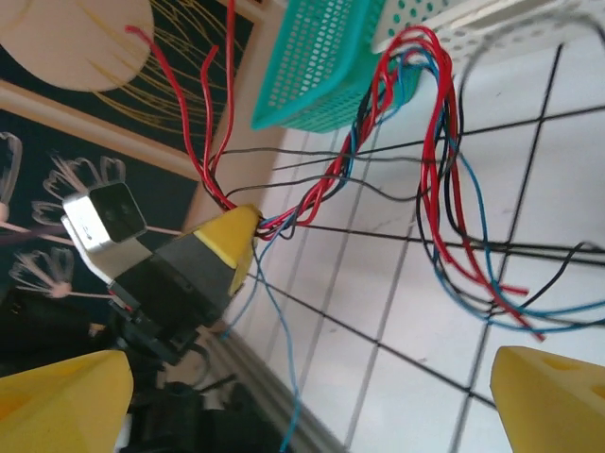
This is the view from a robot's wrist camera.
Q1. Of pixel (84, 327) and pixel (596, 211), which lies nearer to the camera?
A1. Pixel (596, 211)

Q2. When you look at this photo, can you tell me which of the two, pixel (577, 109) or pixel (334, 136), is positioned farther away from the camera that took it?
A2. Pixel (334, 136)

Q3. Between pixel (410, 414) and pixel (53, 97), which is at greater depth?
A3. Pixel (53, 97)

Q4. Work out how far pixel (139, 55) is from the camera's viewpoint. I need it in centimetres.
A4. ~67.6 cm

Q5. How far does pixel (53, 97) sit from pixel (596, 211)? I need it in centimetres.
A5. ~74.6 cm

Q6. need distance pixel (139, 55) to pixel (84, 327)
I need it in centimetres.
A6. ~57.7 cm

